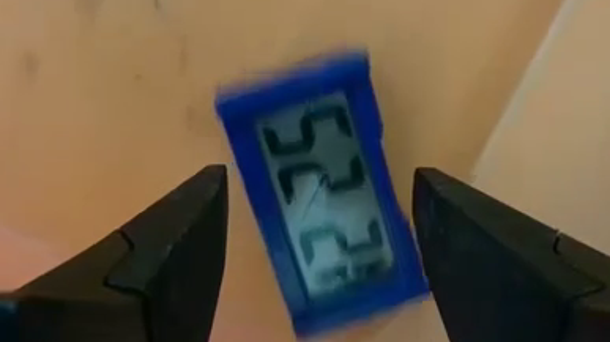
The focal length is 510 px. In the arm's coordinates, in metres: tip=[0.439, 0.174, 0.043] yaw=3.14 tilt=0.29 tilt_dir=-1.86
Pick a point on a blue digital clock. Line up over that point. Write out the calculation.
Blue digital clock: at (322, 196)
Going straight down, the gripper lands at: (315, 191)
Gap right in the picture ~ 0.002 m
Gap up in the picture ~ -0.001 m
Picture right, in the arm's axes = (cos(yaw), sin(yaw)) = (cos(3.14), sin(3.14)) = (-1.000, 0.002)
Picture up, in the arm's axes = (-sin(yaw), cos(yaw)) = (-0.002, -1.000)
Move = gap right * picture right + gap up * picture up = 0.002 * (-1.000, 0.002) + (-0.001) * (-0.002, -1.000) = (-0.002, 0.001) m
Target = tip + move = (0.439, 0.174) + (-0.002, 0.001) = (0.437, 0.175) m
Length of the move = sqrt((-0.002)**2 + 0.001**2) = 0.002 m
Lined up before the move (within 0.02 m)? 0.002 < 0.02, so yes
